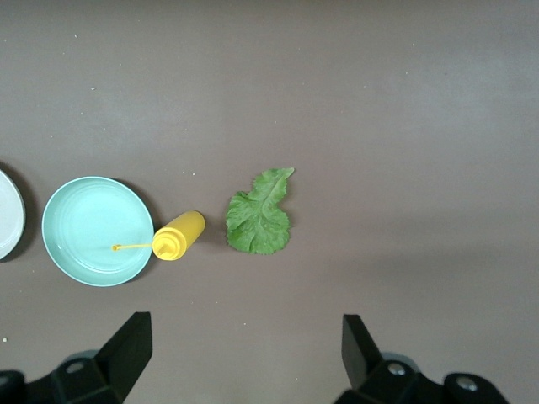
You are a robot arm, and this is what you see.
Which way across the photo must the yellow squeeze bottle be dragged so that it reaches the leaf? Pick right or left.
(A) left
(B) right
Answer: B
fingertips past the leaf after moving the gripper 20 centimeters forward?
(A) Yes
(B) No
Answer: B
